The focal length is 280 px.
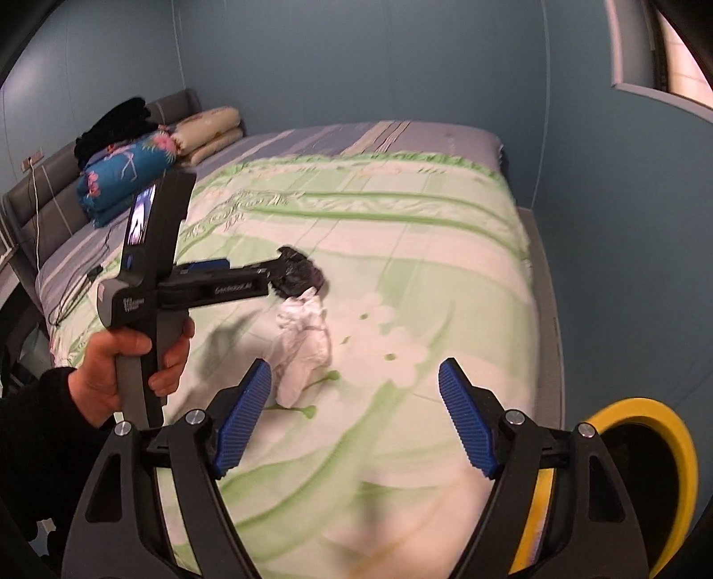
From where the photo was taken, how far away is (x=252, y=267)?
20.2 centimetres

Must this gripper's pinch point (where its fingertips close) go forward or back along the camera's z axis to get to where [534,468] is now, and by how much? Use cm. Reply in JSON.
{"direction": "back", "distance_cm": 7.9}

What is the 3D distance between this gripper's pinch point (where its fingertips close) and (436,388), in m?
0.13

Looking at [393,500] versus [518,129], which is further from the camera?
[518,129]

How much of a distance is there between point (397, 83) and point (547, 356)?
1.53 meters

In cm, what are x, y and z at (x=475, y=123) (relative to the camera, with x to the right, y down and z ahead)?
(66.9, -92.5, 121.8)

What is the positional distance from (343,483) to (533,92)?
170.7 centimetres

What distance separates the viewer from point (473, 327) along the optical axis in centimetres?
26.7

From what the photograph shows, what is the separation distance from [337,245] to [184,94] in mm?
2486

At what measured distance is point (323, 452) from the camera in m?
0.20

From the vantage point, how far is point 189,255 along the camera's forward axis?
1.611ft

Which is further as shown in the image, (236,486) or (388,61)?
(388,61)

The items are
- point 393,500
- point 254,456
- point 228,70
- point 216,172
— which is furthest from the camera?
point 228,70

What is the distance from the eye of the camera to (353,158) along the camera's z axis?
715mm

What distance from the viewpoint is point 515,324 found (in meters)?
0.28

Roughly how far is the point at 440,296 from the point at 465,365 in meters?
0.09

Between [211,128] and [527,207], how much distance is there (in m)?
2.12

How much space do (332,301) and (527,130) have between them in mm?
1529

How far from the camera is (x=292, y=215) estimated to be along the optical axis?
0.53 metres

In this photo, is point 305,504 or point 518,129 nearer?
point 305,504

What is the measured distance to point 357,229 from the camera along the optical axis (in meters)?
0.45

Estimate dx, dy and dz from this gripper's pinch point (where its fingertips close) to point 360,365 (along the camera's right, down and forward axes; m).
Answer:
(0.003, 0.038, 0.130)

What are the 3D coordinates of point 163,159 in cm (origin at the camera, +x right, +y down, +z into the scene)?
(-110.8, -74.6, 115.4)

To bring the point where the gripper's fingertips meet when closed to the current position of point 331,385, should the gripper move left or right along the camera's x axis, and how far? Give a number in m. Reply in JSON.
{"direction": "left", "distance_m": 0.024}

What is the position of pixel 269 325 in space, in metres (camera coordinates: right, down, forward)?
(-0.106, 0.045, 0.323)

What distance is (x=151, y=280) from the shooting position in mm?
147

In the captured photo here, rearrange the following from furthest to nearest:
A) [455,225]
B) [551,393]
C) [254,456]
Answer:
[551,393]
[455,225]
[254,456]
